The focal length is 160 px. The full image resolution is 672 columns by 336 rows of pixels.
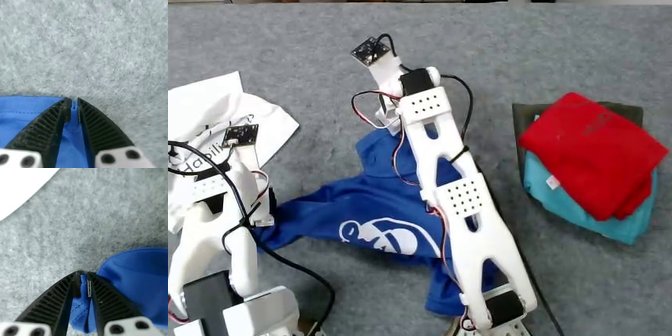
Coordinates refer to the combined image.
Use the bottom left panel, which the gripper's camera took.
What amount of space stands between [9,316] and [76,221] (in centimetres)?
10.7

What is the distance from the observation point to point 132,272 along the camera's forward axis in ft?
0.371

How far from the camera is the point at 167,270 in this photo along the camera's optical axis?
0.357 ft

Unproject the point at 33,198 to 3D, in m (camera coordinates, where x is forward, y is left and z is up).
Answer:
(0.105, 0.033, 0.035)

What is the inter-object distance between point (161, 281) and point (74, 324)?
77 mm

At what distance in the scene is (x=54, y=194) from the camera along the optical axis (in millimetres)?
103

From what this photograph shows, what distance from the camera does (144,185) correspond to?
99 mm

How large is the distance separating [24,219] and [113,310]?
81 millimetres

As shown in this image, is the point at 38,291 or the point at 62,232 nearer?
the point at 62,232

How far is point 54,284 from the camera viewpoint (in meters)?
0.110

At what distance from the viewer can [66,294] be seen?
10.2 cm

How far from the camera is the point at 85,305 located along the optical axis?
0.411 ft

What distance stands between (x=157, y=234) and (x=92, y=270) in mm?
54

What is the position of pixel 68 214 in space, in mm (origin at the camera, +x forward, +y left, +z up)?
(108, 11, 25)

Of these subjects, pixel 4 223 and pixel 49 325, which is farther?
pixel 4 223

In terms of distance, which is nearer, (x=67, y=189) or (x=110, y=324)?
(x=110, y=324)

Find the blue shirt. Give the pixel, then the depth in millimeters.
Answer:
[149,284], 113 millimeters

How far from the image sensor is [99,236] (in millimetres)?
114
